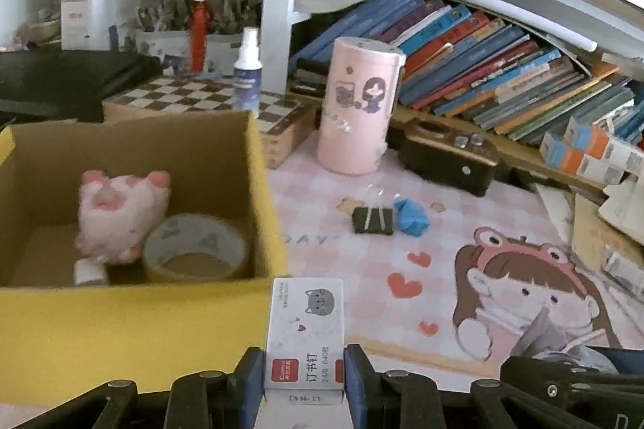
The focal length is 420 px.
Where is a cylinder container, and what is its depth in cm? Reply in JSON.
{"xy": [359, 105], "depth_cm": 45.7}
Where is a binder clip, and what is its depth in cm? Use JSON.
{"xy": [372, 220], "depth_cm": 42.5}
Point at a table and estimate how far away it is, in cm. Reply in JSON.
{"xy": [362, 272], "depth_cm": 38.2}
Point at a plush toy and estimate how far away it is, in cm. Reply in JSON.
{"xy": [122, 216], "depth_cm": 28.5}
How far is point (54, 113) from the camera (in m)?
0.520
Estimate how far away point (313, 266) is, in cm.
37.9
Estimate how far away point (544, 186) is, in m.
0.578
